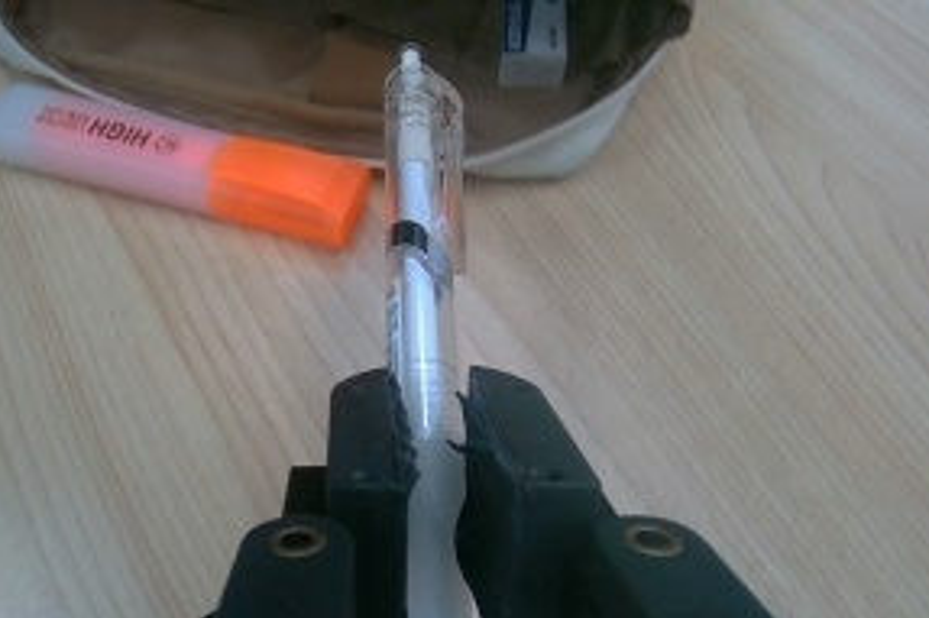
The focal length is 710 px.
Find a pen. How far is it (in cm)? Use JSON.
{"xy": [422, 121], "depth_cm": 13.0}
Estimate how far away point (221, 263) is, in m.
0.193
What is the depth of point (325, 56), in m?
0.201
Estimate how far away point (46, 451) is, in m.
0.172
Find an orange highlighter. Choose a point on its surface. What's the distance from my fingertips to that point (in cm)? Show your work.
Where the fingertips would meet: at (423, 428), depth ≈ 11.2 cm
Orange highlighter: at (286, 189), depth ≈ 18.5 cm
Ahead = object depth - fingertip depth = 18.5 - 11.2 = 7.3 cm
Right of the fingertips ≈ -3.0 cm
Down from the fingertips ≈ -5.9 cm
Total distance = sqrt(ahead^2 + right^2 + down^2) = sqrt(7.3^2 + (-3.0)^2 + (-5.9)^2) = 9.9 cm
